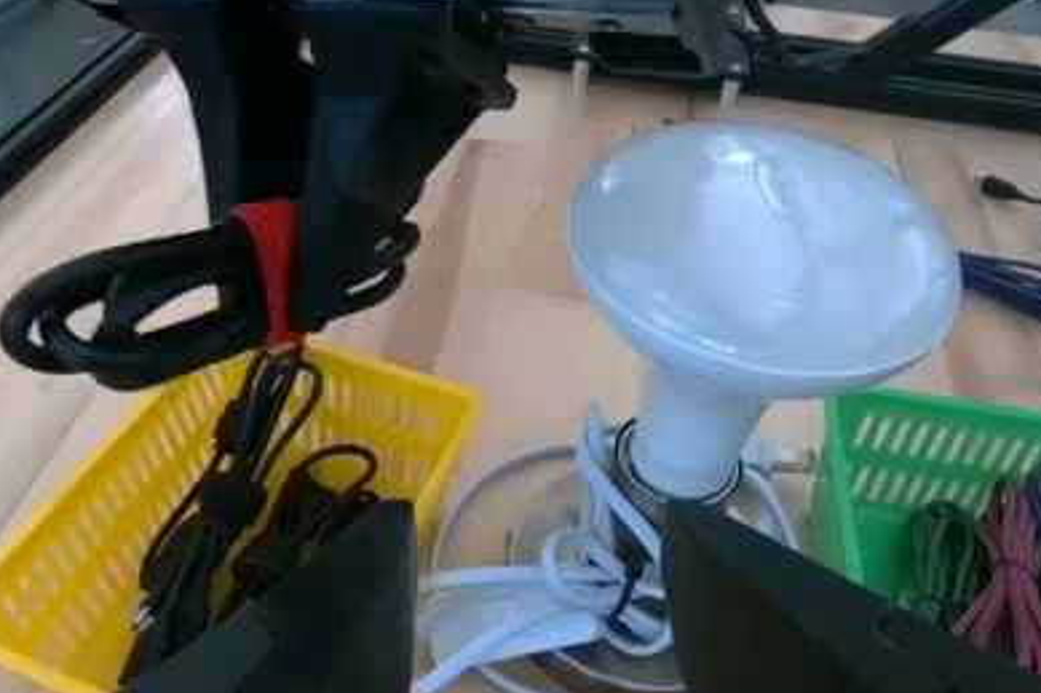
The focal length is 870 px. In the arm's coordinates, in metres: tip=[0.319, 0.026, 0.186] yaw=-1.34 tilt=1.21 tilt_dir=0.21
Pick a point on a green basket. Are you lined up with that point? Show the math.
Green basket: at (916, 448)
Where the gripper would land if it went straight down: below the picture
Gap right in the picture ~ 0.172 m
Gap up in the picture ~ 0.174 m
Picture right, in the arm's axes = (cos(yaw), sin(yaw)) = (cos(-1.34), sin(-1.34)) = (0.229, -0.973)
Picture up, in the arm's axes = (-sin(yaw), cos(yaw)) = (0.973, 0.229)
Move = gap right * picture right + gap up * picture up = 0.172 * (0.229, -0.973) + 0.174 * (0.973, 0.229) = (0.209, -0.128) m
Goal = tip + move = (0.319, 0.026) + (0.209, -0.128) = (0.528, -0.102) m
Distance to move = sqrt(0.209**2 + (-0.128)**2) = 0.245 m
Lined up (within 0.02 m)? 0.245 >= 0.02, so no
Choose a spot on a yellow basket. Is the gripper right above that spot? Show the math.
Yellow basket: at (41, 611)
Where the gripper would land if it went straight down: below the picture
Gap right in the picture ~ -0.140 m
Gap up in the picture ~ 0.092 m
Picture right, in the arm's axes = (cos(yaw), sin(yaw)) = (cos(-1.34), sin(-1.34)) = (0.229, -0.973)
Picture up, in the arm's axes = (-sin(yaw), cos(yaw)) = (0.973, 0.229)
Move = gap right * picture right + gap up * picture up = -0.140 * (0.229, -0.973) + 0.092 * (0.973, 0.229) = (0.057, 0.157) m
Goal = tip + move = (0.319, 0.026) + (0.057, 0.157) = (0.376, 0.183) m
Distance to move = sqrt(0.057**2 + 0.157**2) = 0.167 m
Lined up (within 0.02 m)? 0.167 >= 0.02, so no
